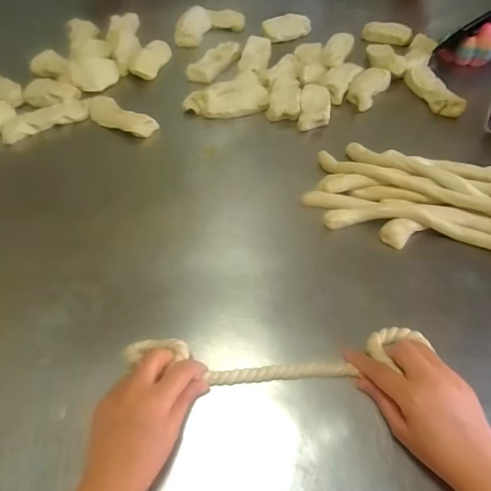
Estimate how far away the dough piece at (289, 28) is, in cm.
81.8
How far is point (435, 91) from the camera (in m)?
0.69
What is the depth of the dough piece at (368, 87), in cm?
71.2
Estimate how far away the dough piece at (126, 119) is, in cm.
65.6
